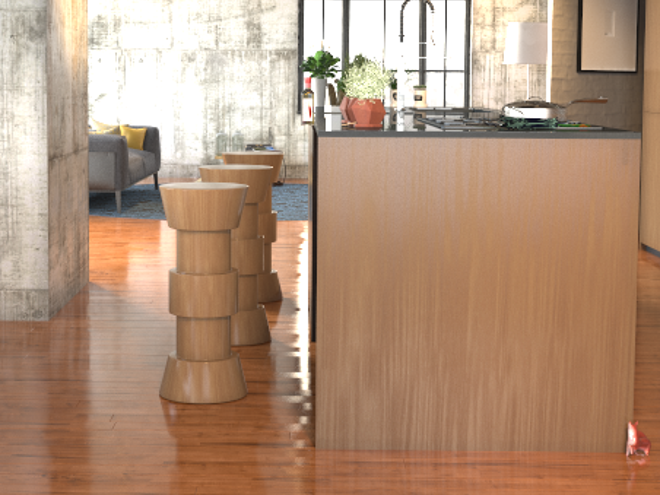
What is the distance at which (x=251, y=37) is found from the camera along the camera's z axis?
18562 mm

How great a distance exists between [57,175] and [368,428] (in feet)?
11.6

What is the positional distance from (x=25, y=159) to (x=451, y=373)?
3.51m

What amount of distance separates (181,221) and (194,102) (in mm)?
13101

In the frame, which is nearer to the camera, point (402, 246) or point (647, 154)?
point (402, 246)

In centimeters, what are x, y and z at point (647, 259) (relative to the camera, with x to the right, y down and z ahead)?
(259, 9, 1072)

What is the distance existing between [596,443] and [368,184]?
1360 mm

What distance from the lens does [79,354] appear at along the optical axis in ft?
22.4

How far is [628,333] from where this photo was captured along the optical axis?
16.9 ft

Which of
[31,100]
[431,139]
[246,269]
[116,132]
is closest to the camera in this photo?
[431,139]

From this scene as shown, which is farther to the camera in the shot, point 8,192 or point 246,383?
point 8,192

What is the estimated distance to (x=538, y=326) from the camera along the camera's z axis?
202 inches

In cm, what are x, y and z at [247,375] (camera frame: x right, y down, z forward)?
(-41, 63, 639)

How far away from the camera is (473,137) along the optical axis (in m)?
5.02

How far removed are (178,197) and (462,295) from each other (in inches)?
55.4

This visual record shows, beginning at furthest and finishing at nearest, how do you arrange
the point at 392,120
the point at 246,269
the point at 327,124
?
the point at 246,269 > the point at 392,120 > the point at 327,124

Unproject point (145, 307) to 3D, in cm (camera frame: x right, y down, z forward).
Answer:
(-118, 38, 822)

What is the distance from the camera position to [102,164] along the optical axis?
13.7 m

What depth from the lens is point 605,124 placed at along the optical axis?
12.0 metres

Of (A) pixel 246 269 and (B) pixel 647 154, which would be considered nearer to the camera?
(A) pixel 246 269

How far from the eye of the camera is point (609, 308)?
16.8ft

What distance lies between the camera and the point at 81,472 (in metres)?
4.81

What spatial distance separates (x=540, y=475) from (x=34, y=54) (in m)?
4.15
